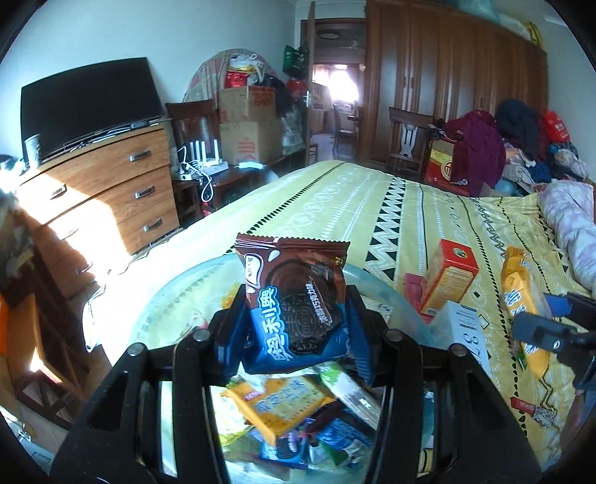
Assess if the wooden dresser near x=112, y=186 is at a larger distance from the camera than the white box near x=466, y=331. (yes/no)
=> yes
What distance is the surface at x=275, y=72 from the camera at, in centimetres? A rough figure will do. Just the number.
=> 204
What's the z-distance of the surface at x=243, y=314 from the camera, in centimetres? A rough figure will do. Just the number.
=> 9
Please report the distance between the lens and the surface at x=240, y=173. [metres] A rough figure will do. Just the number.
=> 1.43
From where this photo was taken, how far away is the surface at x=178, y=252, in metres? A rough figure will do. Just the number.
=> 0.50
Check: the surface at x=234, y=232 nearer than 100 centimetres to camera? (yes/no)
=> yes
